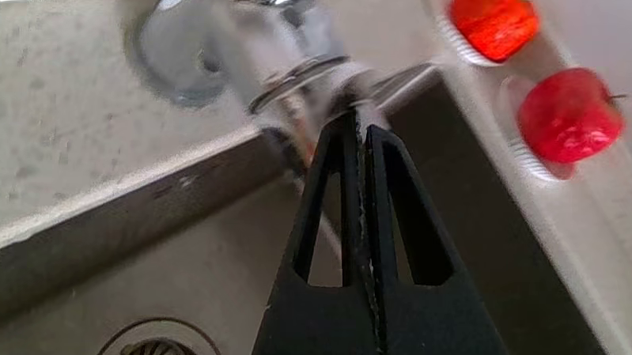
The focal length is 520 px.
Query: Q: distance between pixel 13,252 and pixel 206,236, in centimetres?
Result: 29.1 cm
Query: Q: distance between pixel 552,105 and pixel 67,281, in centimetres?
Result: 40.5 cm
Query: Q: distance between pixel 513,219 and pixel 187,192, in centimetres?
Result: 29.2 cm
Query: Work out how far pixel 552,105 is from the camera's viewpoint. (Unit: centimetres)
Result: 43.8 cm
Query: Tell me which of pixel 187,192 and pixel 206,236 is more distant from the lens.
Result: pixel 206,236
Query: Please compare pixel 513,219 and pixel 13,252 and say which is nearer to the camera.
Result: pixel 13,252
